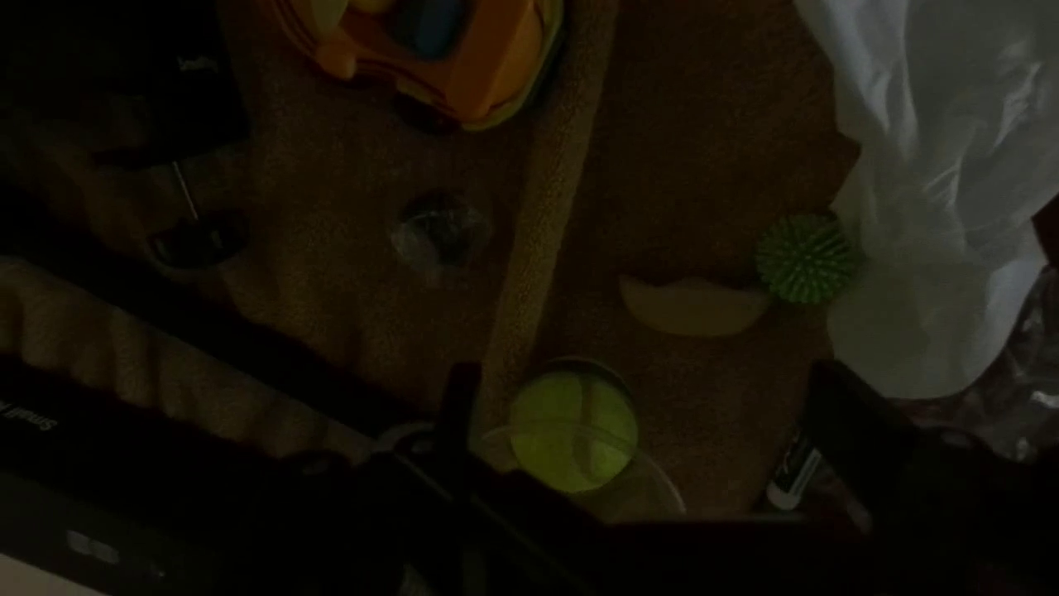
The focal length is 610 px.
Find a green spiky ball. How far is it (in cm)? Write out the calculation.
Location: (807, 263)
Edges: (805, 214), (805, 303)
Size in the image = 303 − 214 = 89 px
True size ≈ 3.7 cm
Depth = focal length × true size ÷ size in the image = 610 × 3.7 ÷ 89 = 25.4 cm
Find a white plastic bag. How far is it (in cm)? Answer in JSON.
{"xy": [946, 63], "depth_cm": 20.1}
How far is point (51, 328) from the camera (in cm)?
36.2
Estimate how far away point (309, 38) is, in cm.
22.2
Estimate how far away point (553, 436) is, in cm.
26.9
